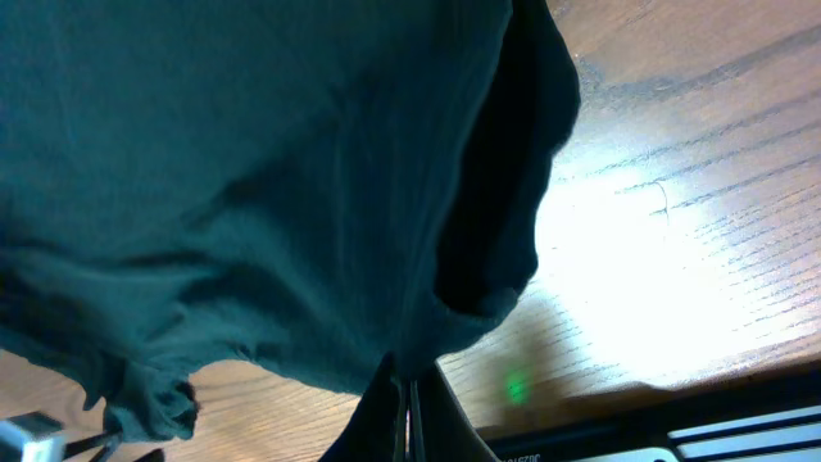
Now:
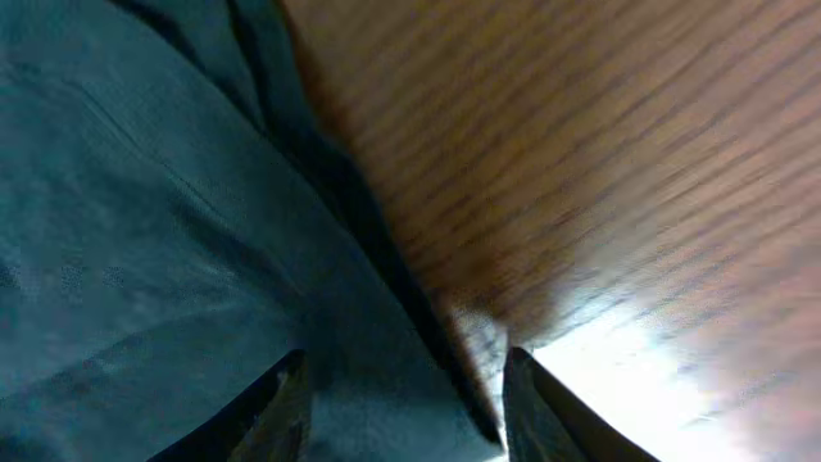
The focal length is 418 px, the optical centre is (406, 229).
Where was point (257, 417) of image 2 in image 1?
on the gripper
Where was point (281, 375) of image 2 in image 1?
on the gripper
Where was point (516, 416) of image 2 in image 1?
on the gripper
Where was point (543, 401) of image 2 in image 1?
on the gripper
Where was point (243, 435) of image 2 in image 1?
on the gripper
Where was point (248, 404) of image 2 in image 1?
on the gripper
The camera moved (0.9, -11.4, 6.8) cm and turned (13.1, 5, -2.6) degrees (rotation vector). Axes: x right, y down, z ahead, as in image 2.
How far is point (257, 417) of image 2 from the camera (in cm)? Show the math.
Same point in image 1: it moves with the camera, so can't triangulate
Depth by eye ≈ 6.4 cm
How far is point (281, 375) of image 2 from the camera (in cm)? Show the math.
Same point in image 1: it moves with the camera, so can't triangulate
Depth by eye ≈ 7.8 cm
